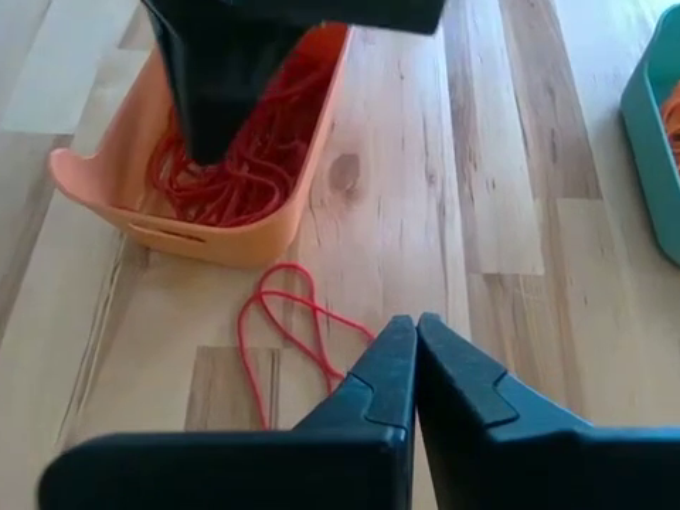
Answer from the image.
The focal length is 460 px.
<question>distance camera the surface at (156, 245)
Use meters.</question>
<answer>0.229</answer>
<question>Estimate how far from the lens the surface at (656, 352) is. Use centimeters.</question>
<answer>22.1</answer>
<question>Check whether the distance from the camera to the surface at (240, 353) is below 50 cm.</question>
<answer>yes</answer>
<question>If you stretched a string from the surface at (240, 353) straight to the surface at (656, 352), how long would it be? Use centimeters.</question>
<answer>20.7</answer>
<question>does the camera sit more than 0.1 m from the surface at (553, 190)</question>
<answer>yes</answer>
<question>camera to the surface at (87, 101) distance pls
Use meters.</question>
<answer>0.283</answer>
